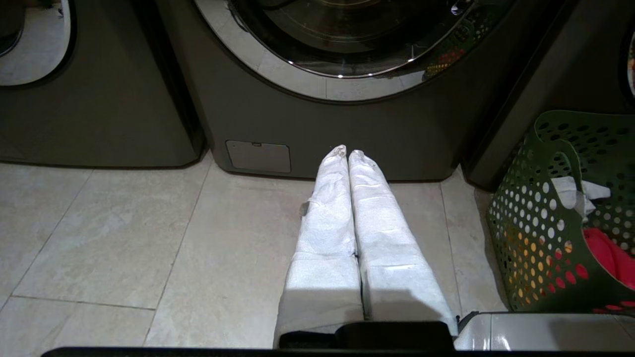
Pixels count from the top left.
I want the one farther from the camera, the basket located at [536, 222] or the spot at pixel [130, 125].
The spot at pixel [130, 125]

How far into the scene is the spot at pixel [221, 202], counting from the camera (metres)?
0.883 meters

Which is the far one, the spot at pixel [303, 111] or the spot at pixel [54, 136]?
The spot at pixel [54, 136]

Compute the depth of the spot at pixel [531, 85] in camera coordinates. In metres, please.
0.626 meters

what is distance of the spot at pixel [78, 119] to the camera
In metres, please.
0.788 meters

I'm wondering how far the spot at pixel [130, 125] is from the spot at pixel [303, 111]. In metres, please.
0.437 meters

